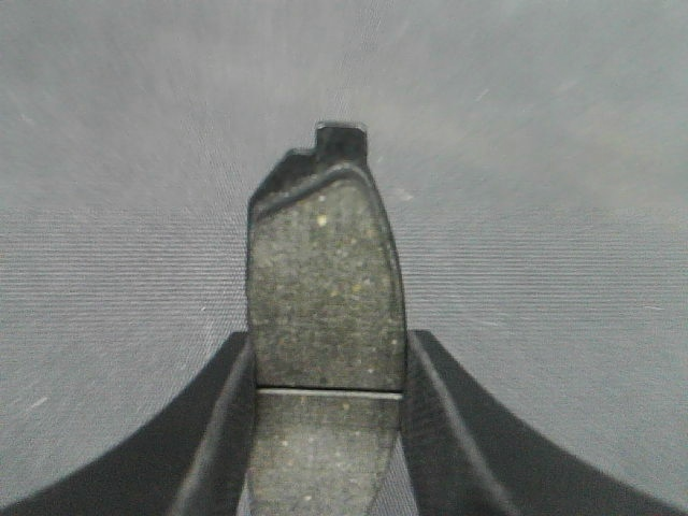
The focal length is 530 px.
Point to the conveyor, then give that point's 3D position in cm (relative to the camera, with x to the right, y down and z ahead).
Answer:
(538, 160), at (12.2, -4.3, 31.6)

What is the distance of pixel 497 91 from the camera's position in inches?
12.96

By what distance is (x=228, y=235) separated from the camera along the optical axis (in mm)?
280

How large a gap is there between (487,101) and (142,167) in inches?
8.10

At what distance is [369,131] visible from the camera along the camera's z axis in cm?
31.0

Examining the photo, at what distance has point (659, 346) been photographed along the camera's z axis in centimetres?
28.7

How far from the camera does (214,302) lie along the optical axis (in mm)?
268

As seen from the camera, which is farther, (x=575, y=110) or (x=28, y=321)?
(x=575, y=110)

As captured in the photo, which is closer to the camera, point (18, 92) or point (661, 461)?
point (661, 461)

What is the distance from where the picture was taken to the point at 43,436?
0.794ft

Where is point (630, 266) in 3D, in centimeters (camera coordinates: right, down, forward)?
(16.8, 1.8, 30.1)

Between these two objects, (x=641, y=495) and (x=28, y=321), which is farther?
(x=28, y=321)

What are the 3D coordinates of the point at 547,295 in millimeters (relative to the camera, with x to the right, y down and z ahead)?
(117, 33, 290)

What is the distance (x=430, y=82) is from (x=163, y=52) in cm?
16.0

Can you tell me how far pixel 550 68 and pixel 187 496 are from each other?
0.346 meters

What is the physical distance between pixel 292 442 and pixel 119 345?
0.168 m

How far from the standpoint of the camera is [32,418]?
0.801 feet

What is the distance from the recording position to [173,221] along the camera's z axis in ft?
0.917
